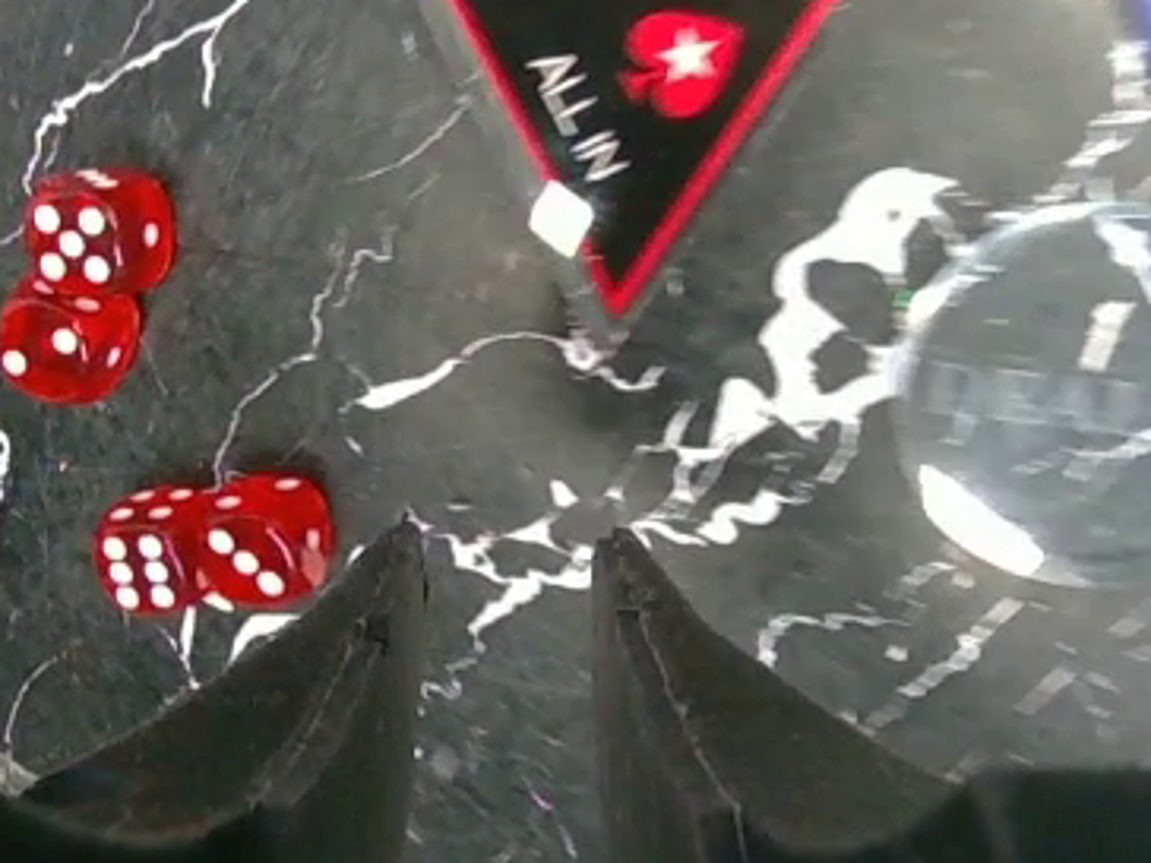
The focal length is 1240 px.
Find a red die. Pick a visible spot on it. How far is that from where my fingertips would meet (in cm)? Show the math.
Where the fingertips would meet: pixel (504, 560), depth ~ 14.9 cm
Red die: pixel (96, 226), depth ~ 19.1 cm
Ahead = object depth - fingertip depth = 19.1 - 14.9 = 4.2 cm
Right of the fingertips ~ -6.3 cm
Down from the fingertips ~ -4.6 cm
Distance = sqrt(ahead**2 + right**2 + down**2) = sqrt(4.2**2 + (-6.3)**2 + (-4.6)**2) = 8.9 cm
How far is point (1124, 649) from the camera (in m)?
0.199
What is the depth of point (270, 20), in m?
0.192
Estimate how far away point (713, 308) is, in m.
0.193
